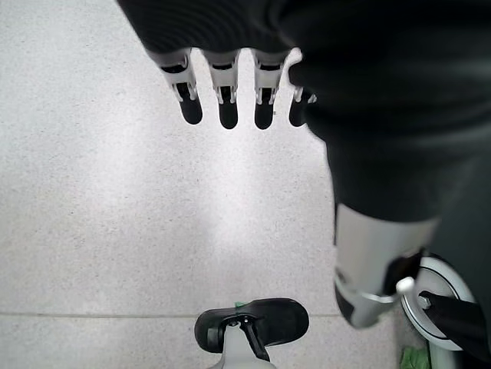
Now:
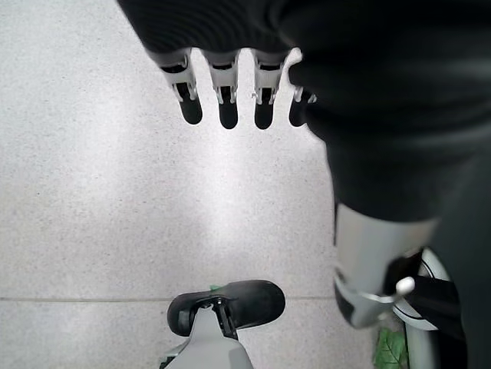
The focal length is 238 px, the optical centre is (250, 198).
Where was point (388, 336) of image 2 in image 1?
[412, 354]
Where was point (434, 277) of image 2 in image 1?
[460, 298]
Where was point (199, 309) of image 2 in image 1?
[227, 327]
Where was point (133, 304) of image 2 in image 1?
[162, 320]
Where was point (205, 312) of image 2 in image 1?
[234, 330]
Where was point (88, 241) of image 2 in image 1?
[119, 259]
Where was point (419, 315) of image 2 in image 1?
[443, 335]
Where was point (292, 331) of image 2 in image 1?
[316, 349]
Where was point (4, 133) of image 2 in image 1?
[39, 155]
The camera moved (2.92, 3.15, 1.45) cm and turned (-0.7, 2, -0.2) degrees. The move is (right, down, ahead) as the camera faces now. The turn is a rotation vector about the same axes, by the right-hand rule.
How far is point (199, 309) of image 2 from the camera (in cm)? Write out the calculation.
Match in image 1: (227, 327)
Lens distortion: small
Without the rotation = (227, 327) rotated by (0.7, -2, 0.2) degrees = (218, 324)
Parallax in x = 218 - 199 = 19 px
Pixels from centre = 218 - 250 = -32 px
Depth = (focal length * move right - pixels from centre * move ahead) / parallax = (238 * 2.92 - (-32) * 1.45) / 19 = (694.96 - (-46.4)) / 19 = 741.36 / 19 = 39.0 cm
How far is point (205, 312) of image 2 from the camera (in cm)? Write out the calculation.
Match in image 1: (234, 330)
Lens distortion: small
Without the rotation = (234, 330) rotated by (0.7, -2, 0.2) degrees = (225, 327)
Parallax in x = 225 - 205 = 20 px
Pixels from centre = 225 - 250 = -25 px
Depth = (focal length * move right - pixels from centre * move ahead) / parallax = (238 * 2.92 - (-25) * 1.45) / 20 = (694.96 - (-36.25)) / 20 = 731.21 / 20 = 36.6 cm
